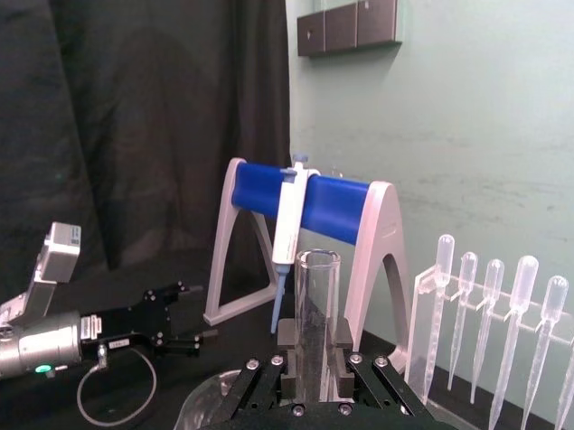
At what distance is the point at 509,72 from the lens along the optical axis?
59.9 centimetres

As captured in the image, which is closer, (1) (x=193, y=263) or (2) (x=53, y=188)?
(2) (x=53, y=188)

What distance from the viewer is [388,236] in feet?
1.27

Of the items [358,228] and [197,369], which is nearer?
[358,228]

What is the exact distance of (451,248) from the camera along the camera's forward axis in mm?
343

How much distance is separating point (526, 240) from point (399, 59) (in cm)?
43.1

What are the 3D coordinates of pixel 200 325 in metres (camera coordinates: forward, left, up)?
(0.606, 0.148, -0.189)

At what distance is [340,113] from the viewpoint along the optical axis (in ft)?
2.84

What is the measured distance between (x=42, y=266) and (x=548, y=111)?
0.72 meters

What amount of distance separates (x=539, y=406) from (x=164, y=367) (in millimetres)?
725

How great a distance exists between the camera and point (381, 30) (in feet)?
2.31

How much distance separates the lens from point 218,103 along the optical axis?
86.8 centimetres

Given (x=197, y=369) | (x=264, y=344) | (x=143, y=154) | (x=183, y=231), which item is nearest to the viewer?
(x=197, y=369)

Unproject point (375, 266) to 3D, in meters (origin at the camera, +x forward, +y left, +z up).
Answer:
(0.385, -0.096, -0.056)

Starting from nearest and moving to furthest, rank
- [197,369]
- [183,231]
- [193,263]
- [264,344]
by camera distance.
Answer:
1. [197,369]
2. [264,344]
3. [193,263]
4. [183,231]

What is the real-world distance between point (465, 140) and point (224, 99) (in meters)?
0.55

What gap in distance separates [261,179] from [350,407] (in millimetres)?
435

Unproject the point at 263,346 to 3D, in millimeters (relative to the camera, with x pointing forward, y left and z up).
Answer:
(559, 37, -207)

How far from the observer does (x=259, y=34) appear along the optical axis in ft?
2.76

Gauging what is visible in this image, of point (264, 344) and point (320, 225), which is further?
point (264, 344)

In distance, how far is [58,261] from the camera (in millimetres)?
312

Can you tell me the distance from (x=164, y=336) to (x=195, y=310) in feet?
0.79

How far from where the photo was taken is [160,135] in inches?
32.15
